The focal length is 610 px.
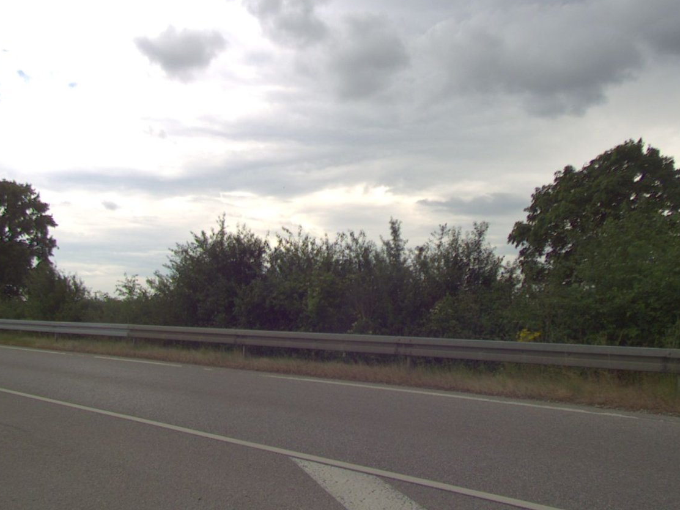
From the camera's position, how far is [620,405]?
7941mm

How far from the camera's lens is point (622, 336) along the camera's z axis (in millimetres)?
10231

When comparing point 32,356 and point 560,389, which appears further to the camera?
point 32,356

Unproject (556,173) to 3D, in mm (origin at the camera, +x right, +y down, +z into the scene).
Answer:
(10734, -3885, 31874)

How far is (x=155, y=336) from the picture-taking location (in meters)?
14.5

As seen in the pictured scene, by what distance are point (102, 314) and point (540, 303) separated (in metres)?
14.3

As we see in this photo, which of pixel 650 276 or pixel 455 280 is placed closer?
pixel 650 276

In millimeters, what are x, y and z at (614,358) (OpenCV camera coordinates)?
(3698, 1375, 8558)

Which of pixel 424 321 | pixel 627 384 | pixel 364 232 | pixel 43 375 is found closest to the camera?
pixel 627 384

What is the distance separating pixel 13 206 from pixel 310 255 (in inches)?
1007

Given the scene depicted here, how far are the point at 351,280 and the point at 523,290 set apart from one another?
3870 mm

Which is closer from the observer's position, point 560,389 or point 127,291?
point 560,389

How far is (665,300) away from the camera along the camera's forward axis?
9647mm

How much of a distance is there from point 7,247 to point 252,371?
29489 mm

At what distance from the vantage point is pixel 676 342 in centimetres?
942

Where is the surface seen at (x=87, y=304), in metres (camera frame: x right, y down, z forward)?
(-8.62, 1.63, 20.06)

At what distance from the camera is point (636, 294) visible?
9990 millimetres

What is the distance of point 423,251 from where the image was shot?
14.1 m

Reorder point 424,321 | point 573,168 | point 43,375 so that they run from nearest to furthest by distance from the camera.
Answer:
point 43,375, point 424,321, point 573,168

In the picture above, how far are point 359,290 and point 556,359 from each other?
16.3 ft

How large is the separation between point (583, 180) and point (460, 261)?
20643 mm

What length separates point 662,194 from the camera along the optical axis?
32.6m

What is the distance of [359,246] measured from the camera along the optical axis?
14.3 meters
